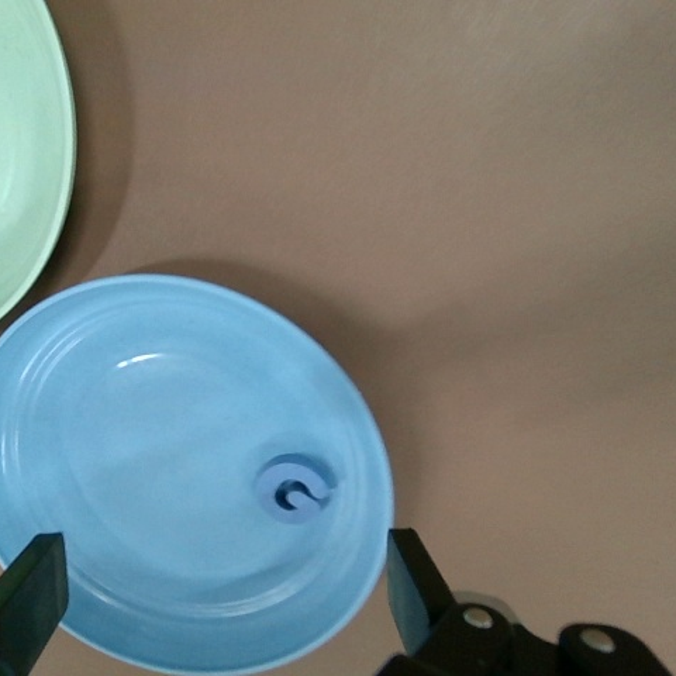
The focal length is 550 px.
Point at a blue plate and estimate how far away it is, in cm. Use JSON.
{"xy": [154, 418], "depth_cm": 25.9}
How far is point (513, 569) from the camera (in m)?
0.250
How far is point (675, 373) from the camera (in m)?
0.216
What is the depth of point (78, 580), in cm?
28.4
